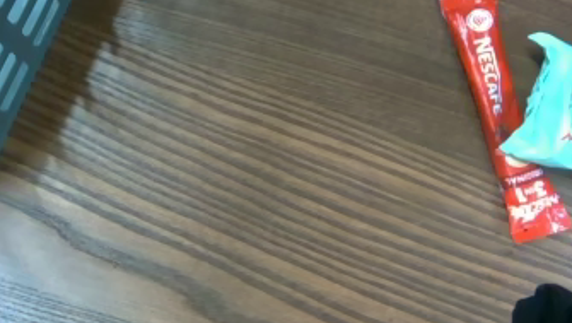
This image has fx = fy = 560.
Prompt: Estimate how far from the lens the spot at 212,322 is. I need it in inches. Roughly is fine.
Response: 12

Prompt: Checking: how far is the spot at 130,26 from my camera right now? I need it in inches. Roughly is fine.
Response: 13

Prompt: I want to know how far the spot at 57,313 is from the camera. I need it in inches. Roughly is fine.
Response: 12

Prompt: Estimate how far from the lens the spot at 386,267 is. I need it in inches. Roughly is fine.
Response: 13

Prompt: Camera distance of the spot at 132,236? I need it in inches. Roughly is fine.
Response: 12

Prompt: What's the depth of the spot at 376,48 in this frame? I need it in inches. Roughly is fine.
Response: 13

Prompt: Report the depth value at the spot at 309,64. I need it in inches. Roughly is fine.
Response: 13

